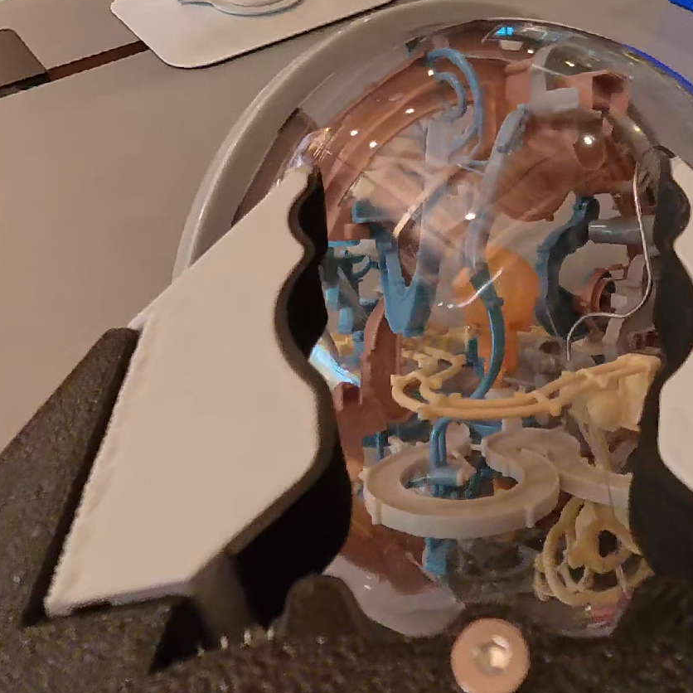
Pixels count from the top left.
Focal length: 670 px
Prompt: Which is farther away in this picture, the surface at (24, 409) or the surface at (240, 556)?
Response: surface at (24, 409)

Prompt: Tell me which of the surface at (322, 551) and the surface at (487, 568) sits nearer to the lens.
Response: surface at (322, 551)

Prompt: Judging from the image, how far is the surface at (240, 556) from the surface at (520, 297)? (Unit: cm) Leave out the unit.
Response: 10.4

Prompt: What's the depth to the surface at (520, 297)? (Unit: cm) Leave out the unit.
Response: 15.6

